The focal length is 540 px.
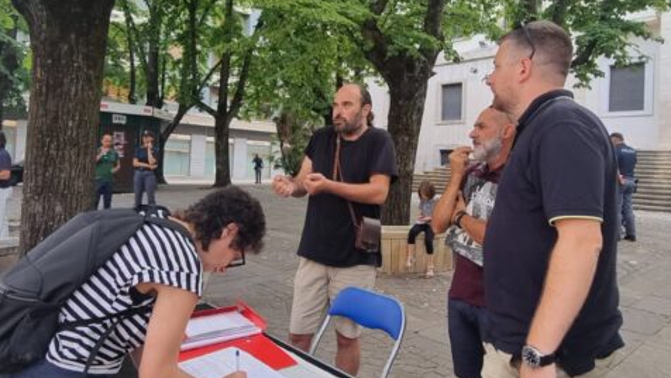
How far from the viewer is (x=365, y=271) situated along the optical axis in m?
3.26

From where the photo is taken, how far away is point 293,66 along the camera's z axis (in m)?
10.8

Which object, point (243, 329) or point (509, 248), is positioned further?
point (243, 329)

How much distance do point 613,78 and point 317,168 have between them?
2449 centimetres

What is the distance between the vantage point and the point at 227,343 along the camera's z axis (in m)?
2.31

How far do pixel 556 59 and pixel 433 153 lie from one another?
2770 centimetres

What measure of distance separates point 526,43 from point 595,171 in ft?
1.83

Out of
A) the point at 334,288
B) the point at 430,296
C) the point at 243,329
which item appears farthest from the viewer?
the point at 430,296

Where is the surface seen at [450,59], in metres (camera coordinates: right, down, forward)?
(2.41, -2.73, 11.26)

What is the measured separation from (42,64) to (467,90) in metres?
25.6

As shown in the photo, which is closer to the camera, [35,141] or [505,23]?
[35,141]

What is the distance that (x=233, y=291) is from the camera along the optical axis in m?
6.42

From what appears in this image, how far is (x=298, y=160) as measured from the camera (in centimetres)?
2094

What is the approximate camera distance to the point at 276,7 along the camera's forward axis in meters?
8.58

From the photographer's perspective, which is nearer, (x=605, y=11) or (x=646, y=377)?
(x=646, y=377)

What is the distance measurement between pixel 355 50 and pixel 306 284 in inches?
264

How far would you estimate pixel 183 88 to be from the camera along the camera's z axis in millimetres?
20136

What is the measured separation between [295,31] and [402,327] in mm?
7586

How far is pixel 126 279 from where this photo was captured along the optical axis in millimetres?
1583

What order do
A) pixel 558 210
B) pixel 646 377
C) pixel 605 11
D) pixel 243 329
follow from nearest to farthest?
pixel 558 210 → pixel 243 329 → pixel 646 377 → pixel 605 11

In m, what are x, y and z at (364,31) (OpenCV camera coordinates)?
(0.42, -2.31, 7.79)

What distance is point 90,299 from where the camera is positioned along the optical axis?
160 cm

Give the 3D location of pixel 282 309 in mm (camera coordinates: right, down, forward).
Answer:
(-554, 1244, 5776)
